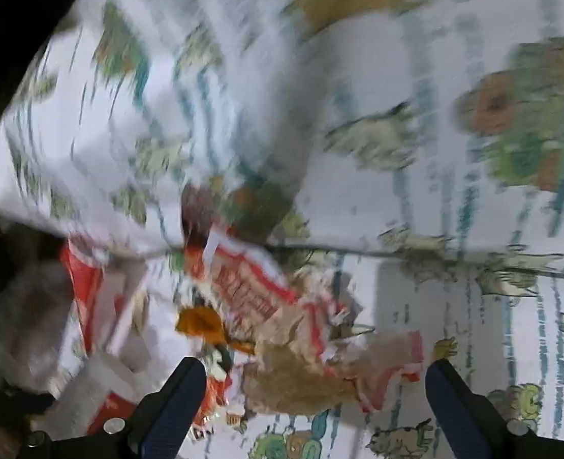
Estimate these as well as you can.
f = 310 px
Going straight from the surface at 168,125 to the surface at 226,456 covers 24cm.
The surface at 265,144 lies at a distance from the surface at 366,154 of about 4cm.
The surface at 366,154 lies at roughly 13cm from the camera.
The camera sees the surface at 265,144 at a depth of 13cm.
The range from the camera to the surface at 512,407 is 14cm.
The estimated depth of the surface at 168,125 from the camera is 20cm.
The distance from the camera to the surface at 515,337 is 16cm.
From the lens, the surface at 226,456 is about 19cm away.
